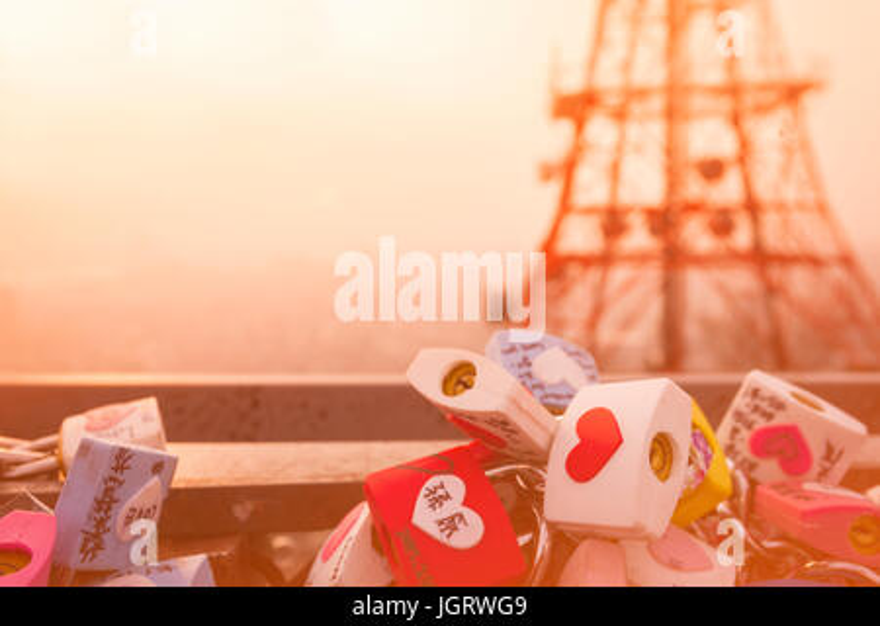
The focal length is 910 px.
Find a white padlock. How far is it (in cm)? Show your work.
Position in the image: (620, 460)
Edge pixels: (579, 531), (665, 380)
Size in pixels = √((665 − 579)² + (531 − 380)²) = 174 px
Actual size ≈ 4.8 cm
Distance from the camera = focal length × actual size ÷ size in pixels = 910 × 4.8 ÷ 174 = 25.1 cm
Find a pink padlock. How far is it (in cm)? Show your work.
Position in the image: (677, 562)
Edge pixels: (626, 556), (736, 570)
Size in pixels = √((736 − 626)² + (570 − 556)²) = 111 px
Actual size ≈ 3.2 cm
Distance from the camera = focal length × actual size ÷ size in pixels = 910 × 3.2 ÷ 111 = 26.2 cm
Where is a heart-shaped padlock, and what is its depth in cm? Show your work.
Position in the image: (444, 523)
Edge pixels: (372, 474), (519, 578)
Size in pixels = √((519 − 372)² + (578 − 474)²) = 180 px
Actual size ≈ 5.1 cm
Distance from the camera = focal length × actual size ÷ size in pixels = 910 × 5.1 ÷ 180 = 25.8 cm
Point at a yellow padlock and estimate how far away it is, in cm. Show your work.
Position in the image: (703, 474)
Edge pixels: (697, 519), (701, 409)
Size in pixels = √((701 − 697)² + (519 − 409)²) = 110 px
Actual size ≈ 3.5 cm
Distance from the camera = focal length × actual size ÷ size in pixels = 910 × 3.5 ÷ 110 = 29.0 cm
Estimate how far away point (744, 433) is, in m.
0.35
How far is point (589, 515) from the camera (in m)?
0.25
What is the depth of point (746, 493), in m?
0.33
